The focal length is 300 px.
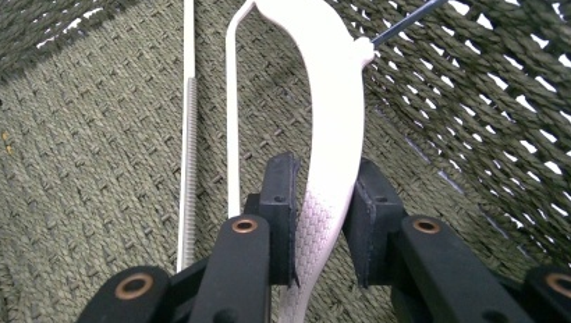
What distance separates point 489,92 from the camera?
11.7 cm

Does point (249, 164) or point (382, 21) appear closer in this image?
point (382, 21)

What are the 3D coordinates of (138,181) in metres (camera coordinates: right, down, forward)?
(-0.096, 0.013, 0.197)

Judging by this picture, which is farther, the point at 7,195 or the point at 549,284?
the point at 7,195

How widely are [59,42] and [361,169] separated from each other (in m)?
0.277

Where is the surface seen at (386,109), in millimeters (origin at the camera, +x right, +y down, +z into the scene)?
(64, -33, 191)

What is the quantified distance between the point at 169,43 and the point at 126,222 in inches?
5.39

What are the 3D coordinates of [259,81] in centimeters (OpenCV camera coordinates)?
(-1.8, -5.6, 21.2)

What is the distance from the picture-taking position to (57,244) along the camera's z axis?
19.0cm

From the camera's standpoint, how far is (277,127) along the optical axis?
0.651 feet

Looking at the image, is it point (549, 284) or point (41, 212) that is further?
point (41, 212)

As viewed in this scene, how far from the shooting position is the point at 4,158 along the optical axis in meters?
0.216

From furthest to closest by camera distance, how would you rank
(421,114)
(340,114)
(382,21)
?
(421,114) → (382,21) → (340,114)

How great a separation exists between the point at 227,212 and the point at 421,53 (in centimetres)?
13.4

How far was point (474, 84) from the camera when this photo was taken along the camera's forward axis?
0.122 metres

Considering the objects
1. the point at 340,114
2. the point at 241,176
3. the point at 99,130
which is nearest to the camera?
the point at 340,114

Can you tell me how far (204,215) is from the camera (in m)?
0.185

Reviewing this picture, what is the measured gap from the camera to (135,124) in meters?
0.212

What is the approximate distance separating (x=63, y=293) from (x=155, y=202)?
0.073 metres

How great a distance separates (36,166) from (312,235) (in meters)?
0.222

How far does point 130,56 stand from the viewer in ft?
0.767

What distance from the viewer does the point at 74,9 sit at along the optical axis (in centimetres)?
23.6

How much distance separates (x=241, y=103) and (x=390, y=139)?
0.101m
